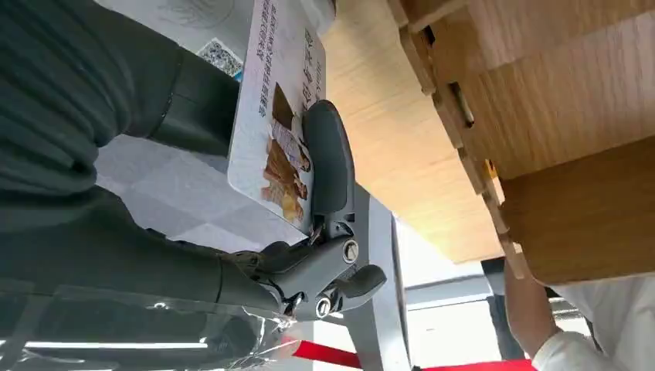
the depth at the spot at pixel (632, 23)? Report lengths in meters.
0.132m
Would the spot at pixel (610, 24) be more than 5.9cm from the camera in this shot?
yes
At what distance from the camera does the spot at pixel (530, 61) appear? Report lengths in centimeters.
14.9cm
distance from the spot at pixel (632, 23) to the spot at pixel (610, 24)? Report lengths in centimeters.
1.8cm
